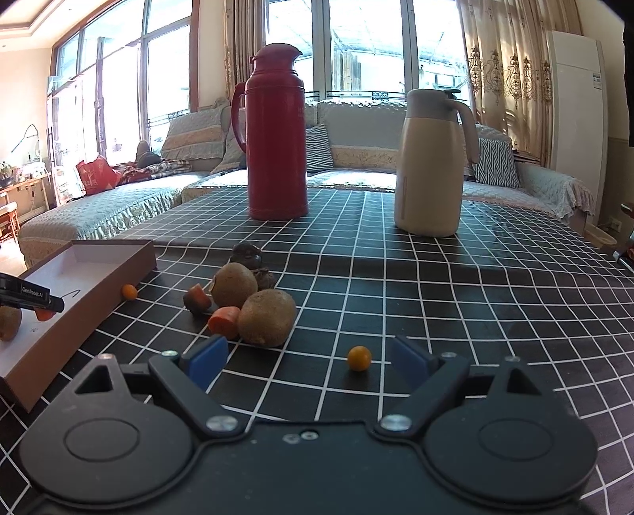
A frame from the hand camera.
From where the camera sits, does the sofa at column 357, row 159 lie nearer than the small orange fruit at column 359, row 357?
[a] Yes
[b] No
b

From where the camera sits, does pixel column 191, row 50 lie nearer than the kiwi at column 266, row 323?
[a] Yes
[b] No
b

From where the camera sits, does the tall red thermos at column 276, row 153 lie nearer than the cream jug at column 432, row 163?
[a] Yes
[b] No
b

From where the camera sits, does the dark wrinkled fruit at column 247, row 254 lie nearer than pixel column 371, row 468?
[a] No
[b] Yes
a

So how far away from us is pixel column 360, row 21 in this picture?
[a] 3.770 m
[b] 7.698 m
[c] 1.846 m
c

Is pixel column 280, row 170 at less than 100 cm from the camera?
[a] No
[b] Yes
b

